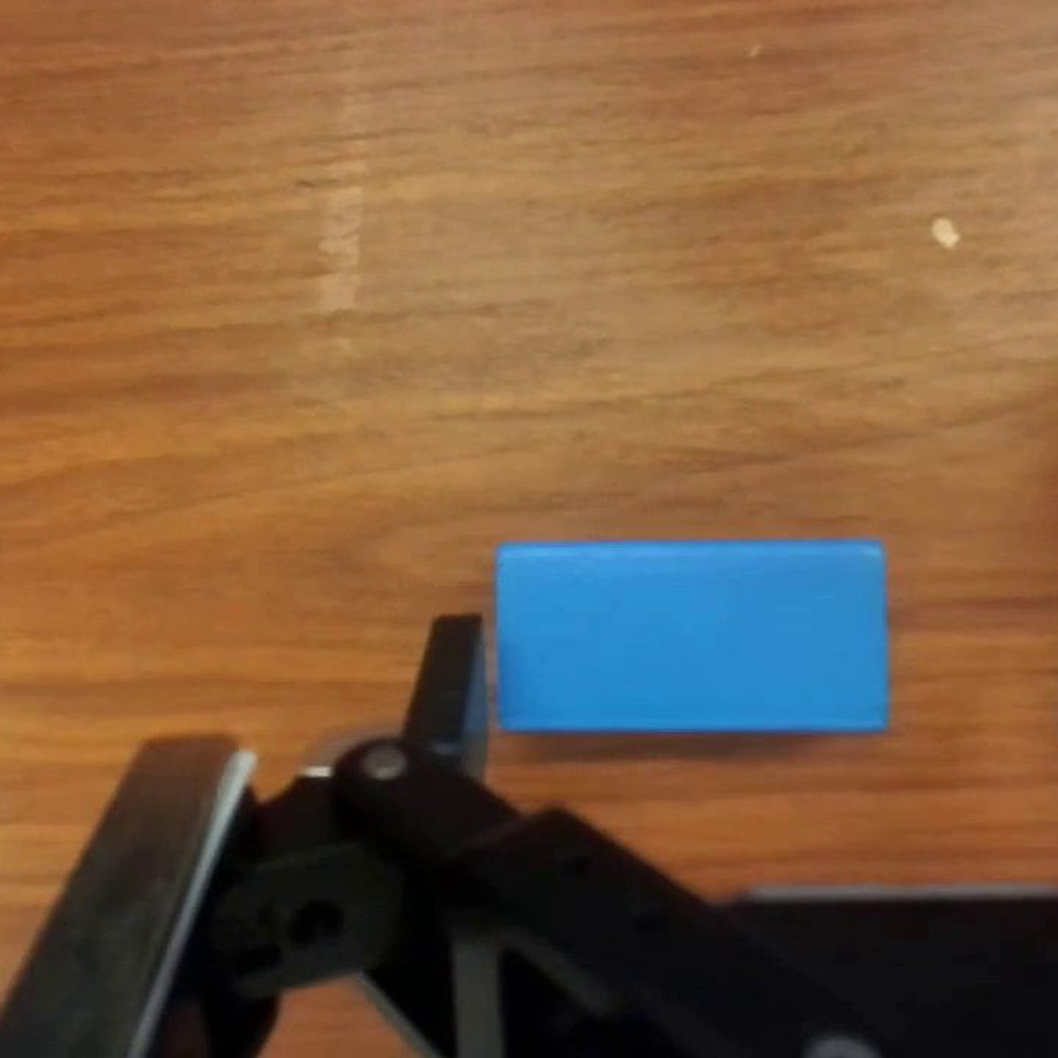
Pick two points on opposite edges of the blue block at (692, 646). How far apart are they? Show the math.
Real size ≈ 3.0 cm
Edge pixels: (692, 541), (692, 732)
Size in pixels = 732 - 541 = 191 px
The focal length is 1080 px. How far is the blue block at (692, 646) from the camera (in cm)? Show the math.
Depth = focal length · real size / size in pixels = 1080 · 3.0 / 191 = 17.0 cm
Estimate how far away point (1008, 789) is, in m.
0.190
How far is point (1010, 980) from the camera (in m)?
0.085
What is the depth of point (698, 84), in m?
0.196
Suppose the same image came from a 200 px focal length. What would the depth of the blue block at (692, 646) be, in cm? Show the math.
Depth = focal length · real size / size in pixels = 200 · 3.0 / 191 = 3.1 cm
